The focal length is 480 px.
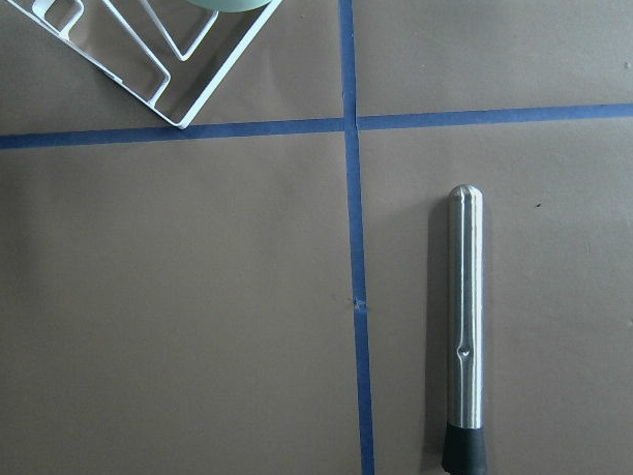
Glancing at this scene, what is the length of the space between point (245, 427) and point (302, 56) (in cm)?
27.9

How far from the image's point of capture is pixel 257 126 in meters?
0.352

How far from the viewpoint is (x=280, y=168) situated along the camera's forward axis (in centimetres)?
35.4

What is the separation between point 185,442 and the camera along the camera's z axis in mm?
360

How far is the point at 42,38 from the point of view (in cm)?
34.4

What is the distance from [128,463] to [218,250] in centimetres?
17.5

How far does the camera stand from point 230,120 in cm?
35.1

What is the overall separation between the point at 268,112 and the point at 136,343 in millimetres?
197

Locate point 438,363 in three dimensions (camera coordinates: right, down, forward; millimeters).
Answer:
(92, 95, 363)

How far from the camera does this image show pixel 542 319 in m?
0.364

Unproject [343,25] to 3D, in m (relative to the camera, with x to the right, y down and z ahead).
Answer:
(0.020, -0.154, 0.350)

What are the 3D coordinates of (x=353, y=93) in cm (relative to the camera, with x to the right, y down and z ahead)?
(2.7, -10.5, 35.2)

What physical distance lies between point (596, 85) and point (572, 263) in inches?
5.23

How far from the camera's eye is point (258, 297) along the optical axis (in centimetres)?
35.7

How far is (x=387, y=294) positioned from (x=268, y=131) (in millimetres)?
149

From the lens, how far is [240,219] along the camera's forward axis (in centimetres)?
35.5

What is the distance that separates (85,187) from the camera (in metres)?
0.350

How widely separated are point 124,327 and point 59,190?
11.1 cm
